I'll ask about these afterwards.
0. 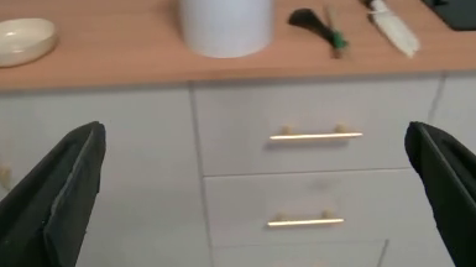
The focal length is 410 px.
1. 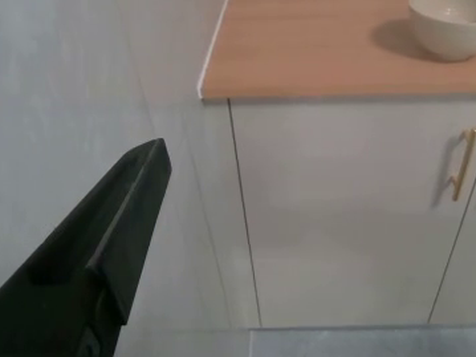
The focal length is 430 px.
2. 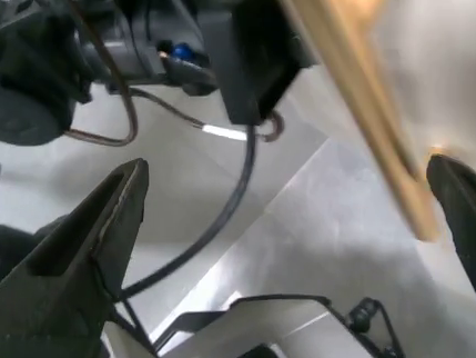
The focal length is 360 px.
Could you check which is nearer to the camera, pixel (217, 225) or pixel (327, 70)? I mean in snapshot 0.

Pixel (327, 70).

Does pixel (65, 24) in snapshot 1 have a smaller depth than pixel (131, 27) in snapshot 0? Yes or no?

Yes.

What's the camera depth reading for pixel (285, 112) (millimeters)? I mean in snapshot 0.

About 662 mm.

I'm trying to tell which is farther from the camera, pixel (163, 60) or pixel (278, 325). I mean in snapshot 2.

Pixel (278, 325).

